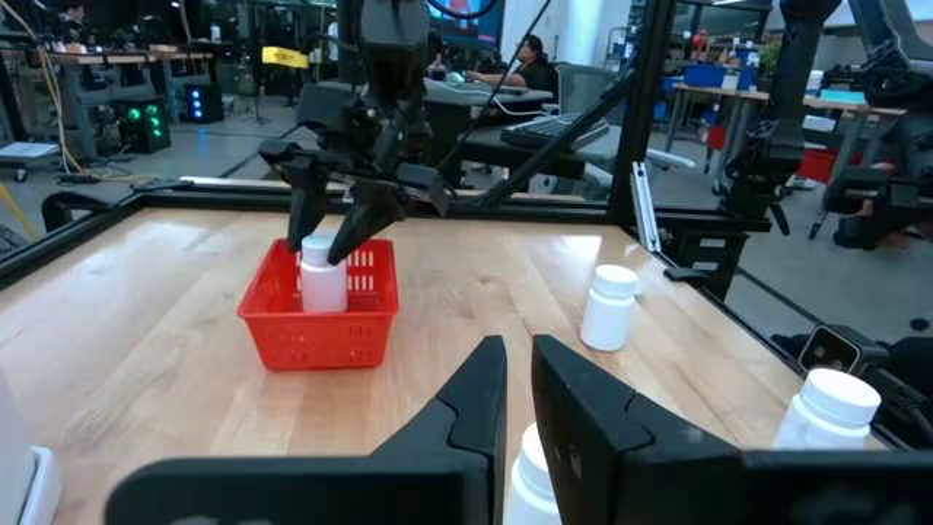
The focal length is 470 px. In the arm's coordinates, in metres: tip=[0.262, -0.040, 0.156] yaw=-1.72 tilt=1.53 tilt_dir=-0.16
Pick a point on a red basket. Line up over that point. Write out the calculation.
Red basket: at (306, 341)
Going straight down, the gripper lands: below the picture
Error right in the picture: about -0.121 m
Error up in the picture: about 0.211 m
Picture right, in the arm's axes = (cos(yaw), sin(yaw)) = (cos(-1.72), sin(-1.72)) = (-0.149, -0.989)
Picture up, in the arm's axes = (-sin(yaw), cos(yaw)) = (0.989, -0.149)
Move = error right * picture right + error up * picture up = -0.121 * (-0.149, -0.989) + 0.211 * (0.989, -0.149) = (0.227, 0.088) m
New position = tip + move = (0.262, -0.040) + (0.227, 0.088) = (0.489, 0.048) m
Length of the move = sqrt(0.227^2 + 0.088^2) = 0.243 m
Lined up already (within 0.02 m)? 0.243 >= 0.02, so no
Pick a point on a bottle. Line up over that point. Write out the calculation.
Bottle: at (607, 318)
Going straight down, the gripper lands: below the picture
Error right in the picture: about 0.123 m
Error up in the picture: about 0.274 m
Picture right, in the arm's axes = (cos(yaw), sin(yaw)) = (cos(-1.72), sin(-1.72)) = (-0.149, -0.989)
Picture up, in the arm's axes = (-sin(yaw), cos(yaw)) = (0.989, -0.149)
Move = error right * picture right + error up * picture up = 0.123 * (-0.149, -0.989) + 0.274 * (0.989, -0.149) = (0.253, -0.162) m
New position = tip + move = (0.262, -0.040) + (0.253, -0.162) = (0.515, -0.202) m
Length of the move = sqrt(0.253^2 + (-0.162)^2) = 0.300 m
Lined up already (within 0.02 m)? 0.300 >= 0.02, so no
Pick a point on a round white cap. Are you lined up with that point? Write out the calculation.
Round white cap: at (843, 400)
Going straight down, the gripper lands: below the picture
Error right in the picture: about 0.215 m
Error up in the picture: about 0.127 m
Picture right, in the arm's axes = (cos(yaw), sin(yaw)) = (cos(-1.72), sin(-1.72)) = (-0.149, -0.989)
Picture up, in the arm's axes = (-sin(yaw), cos(yaw)) = (0.989, -0.149)
Move = error right * picture right + error up * picture up = 0.215 * (-0.149, -0.989) + 0.127 * (0.989, -0.149) = (0.094, -0.232) m
New position = tip + move = (0.262, -0.040) + (0.094, -0.232) = (0.356, -0.272) m
Length of the move = sqrt(0.094^2 + (-0.232)^2) = 0.250 m
Lined up (within 0.02 m)? 0.250 >= 0.02, so no
